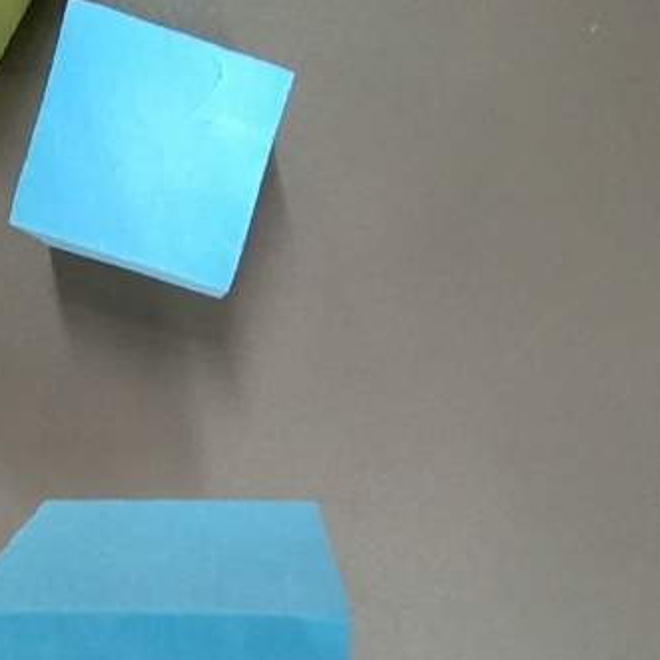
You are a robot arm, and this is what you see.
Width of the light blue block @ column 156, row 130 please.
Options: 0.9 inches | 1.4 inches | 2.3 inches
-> 2.3 inches
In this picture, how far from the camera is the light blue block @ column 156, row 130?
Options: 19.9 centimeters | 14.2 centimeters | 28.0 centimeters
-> 19.9 centimeters
